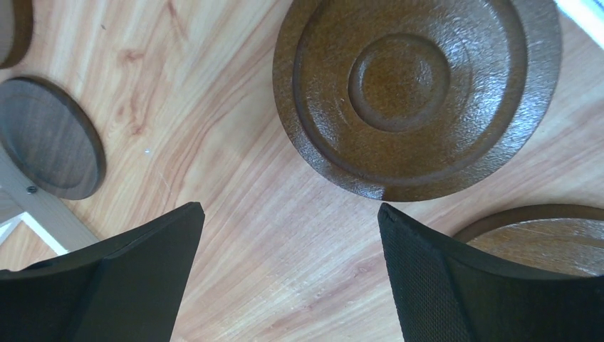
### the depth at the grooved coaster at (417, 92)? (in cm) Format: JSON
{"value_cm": 13.4}

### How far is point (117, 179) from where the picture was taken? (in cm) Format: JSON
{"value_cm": 21.5}

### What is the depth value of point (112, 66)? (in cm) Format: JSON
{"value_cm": 17.6}

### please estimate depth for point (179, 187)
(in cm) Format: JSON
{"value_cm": 20.1}

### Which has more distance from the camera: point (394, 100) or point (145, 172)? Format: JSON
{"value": "point (145, 172)"}

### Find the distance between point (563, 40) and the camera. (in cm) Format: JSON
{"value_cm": 11.3}

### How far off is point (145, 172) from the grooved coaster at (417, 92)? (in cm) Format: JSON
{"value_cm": 17.3}

